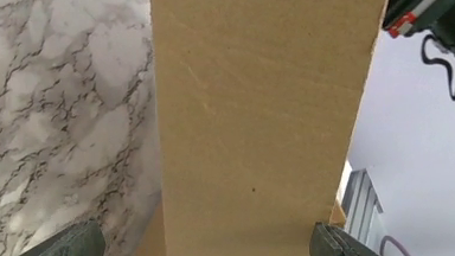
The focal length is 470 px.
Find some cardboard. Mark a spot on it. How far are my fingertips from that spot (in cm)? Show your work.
Where the fingertips would meet: at (204, 235), depth ≈ 14.9 cm
Cardboard: at (267, 1), depth ≈ 10.7 cm
Ahead = object depth − fingertip depth = 10.7 − 14.9 = -4.2 cm
Right of the fingertips ≈ 1.6 cm
Down from the fingertips ≈ -5.9 cm
Distance = √(ahead² + right² + down²) = √((-4.2)² + 1.6² + (-5.9)²) = 7.4 cm
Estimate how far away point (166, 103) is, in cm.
12.8
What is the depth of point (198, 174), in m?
0.141
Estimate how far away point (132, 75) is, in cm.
34.5
